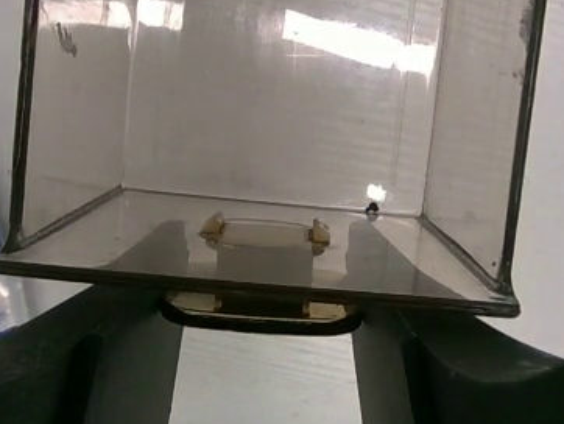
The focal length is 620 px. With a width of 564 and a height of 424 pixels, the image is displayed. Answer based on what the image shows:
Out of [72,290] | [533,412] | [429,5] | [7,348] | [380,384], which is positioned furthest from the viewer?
[72,290]

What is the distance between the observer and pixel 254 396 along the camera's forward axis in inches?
10.68

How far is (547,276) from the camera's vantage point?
263mm

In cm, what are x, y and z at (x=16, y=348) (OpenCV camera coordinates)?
(-3.4, 1.7, 8.1)

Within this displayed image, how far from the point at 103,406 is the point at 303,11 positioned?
18.0 centimetres

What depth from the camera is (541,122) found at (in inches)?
9.67

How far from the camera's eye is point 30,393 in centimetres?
6.4

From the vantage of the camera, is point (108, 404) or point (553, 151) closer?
point (108, 404)

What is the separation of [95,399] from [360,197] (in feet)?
0.587

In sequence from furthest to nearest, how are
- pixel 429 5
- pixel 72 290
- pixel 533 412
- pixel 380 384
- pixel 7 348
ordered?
pixel 72 290
pixel 429 5
pixel 380 384
pixel 7 348
pixel 533 412

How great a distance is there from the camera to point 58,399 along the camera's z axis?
71mm

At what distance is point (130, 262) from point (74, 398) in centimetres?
3.4

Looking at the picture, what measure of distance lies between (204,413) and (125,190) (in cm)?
10.5

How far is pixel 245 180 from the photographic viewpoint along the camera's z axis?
0.810ft

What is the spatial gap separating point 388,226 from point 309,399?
0.090 meters

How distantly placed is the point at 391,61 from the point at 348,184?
0.170ft

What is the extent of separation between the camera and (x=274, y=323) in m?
0.104

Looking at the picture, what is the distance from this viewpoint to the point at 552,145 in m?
0.248

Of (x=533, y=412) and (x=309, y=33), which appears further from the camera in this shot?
(x=309, y=33)

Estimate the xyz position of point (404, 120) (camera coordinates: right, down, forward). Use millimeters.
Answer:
(49, -37, 243)

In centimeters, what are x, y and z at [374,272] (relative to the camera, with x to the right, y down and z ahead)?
(1.7, 1.1, 11.2)

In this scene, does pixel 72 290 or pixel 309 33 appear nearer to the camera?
pixel 309 33

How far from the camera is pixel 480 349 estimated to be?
76 millimetres
